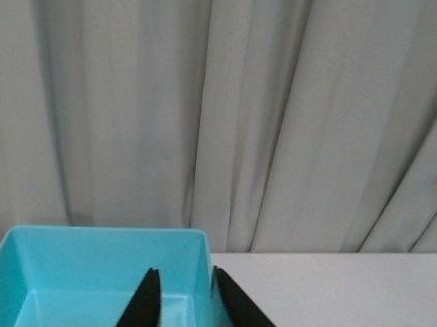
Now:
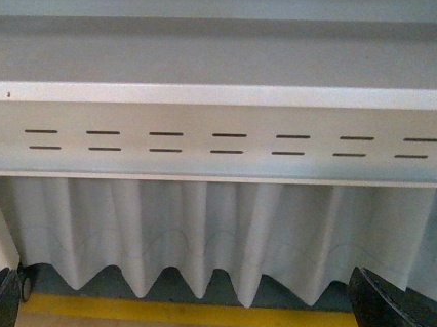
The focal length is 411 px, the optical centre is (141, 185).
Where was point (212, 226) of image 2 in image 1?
hidden
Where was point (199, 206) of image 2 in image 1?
hidden
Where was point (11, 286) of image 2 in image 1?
on the gripper
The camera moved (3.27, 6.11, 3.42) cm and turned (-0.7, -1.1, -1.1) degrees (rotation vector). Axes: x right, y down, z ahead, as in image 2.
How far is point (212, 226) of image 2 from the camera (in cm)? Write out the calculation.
In image 1: hidden, so can't triangulate
Estimated depth ≈ 77.4 cm
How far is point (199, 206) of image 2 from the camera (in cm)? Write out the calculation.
In image 1: hidden, so can't triangulate
Estimated depth ≈ 74.7 cm
